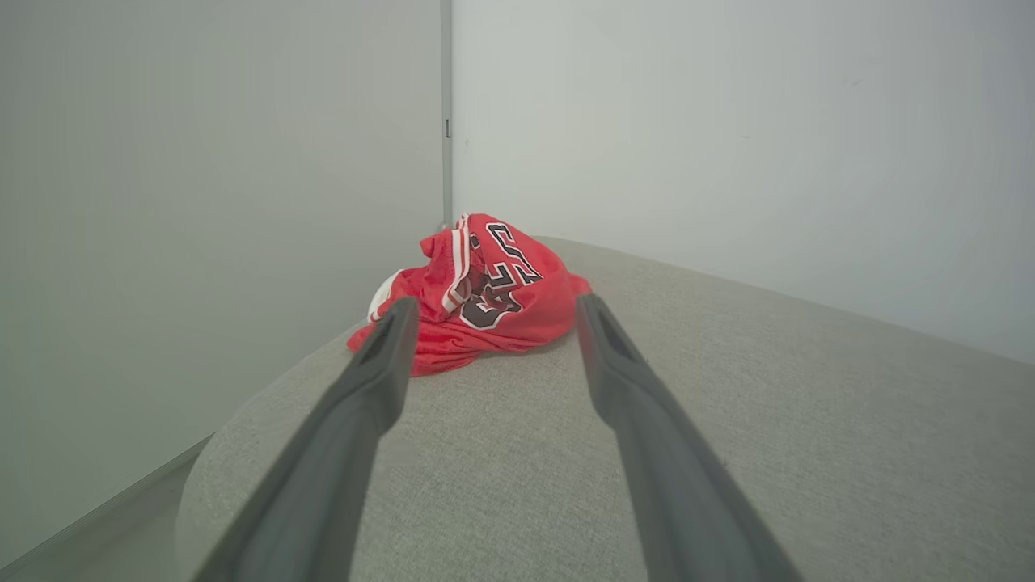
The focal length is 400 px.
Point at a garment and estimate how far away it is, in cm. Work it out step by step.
Position in the image: (494, 288)
Opposite edges: (438, 372), (519, 231)
Apparent size = sqrt((519 - 438)^2 + (372 - 231)^2) = 163 px
Real size ≈ 13.9 cm
Distance from the camera = focal length * real size / apparent size = 400 * 13.9 / 163 = 34.1 cm
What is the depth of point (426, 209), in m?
0.838
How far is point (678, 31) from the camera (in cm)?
58.7
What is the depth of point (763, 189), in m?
0.612
